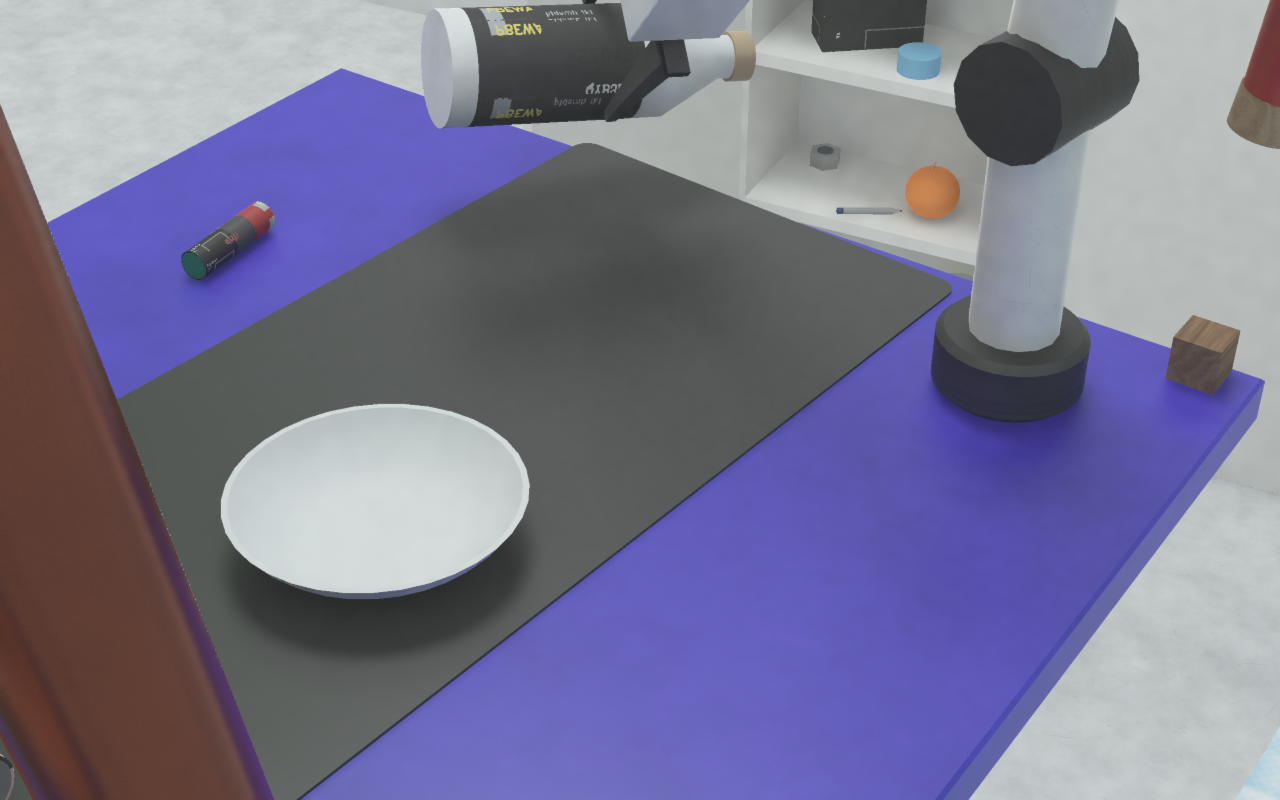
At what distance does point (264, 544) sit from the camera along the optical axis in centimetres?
88.6

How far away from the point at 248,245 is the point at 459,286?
0.13 m

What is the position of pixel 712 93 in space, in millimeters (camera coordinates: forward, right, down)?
(2461, 92, -390)

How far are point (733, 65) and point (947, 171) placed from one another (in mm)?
1419

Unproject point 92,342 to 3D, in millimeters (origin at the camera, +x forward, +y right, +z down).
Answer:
(393, -111, -12)

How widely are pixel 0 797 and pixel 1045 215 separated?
53.9cm

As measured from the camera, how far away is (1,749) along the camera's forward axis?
797 millimetres

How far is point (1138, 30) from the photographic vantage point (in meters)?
2.21

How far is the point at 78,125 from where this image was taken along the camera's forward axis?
3.27 metres

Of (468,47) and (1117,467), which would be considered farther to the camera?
(468,47)

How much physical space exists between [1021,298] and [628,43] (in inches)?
11.50

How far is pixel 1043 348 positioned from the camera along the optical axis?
0.98m

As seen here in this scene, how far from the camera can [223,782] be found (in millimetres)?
462

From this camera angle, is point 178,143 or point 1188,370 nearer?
point 1188,370

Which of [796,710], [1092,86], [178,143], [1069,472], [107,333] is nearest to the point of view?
[796,710]

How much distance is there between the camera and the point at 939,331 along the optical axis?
1.00 metres

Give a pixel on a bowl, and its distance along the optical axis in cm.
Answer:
(375, 500), 92.6 cm

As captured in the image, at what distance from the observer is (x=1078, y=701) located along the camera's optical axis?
2.15 m

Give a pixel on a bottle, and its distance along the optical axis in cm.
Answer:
(554, 64), 109.7 cm
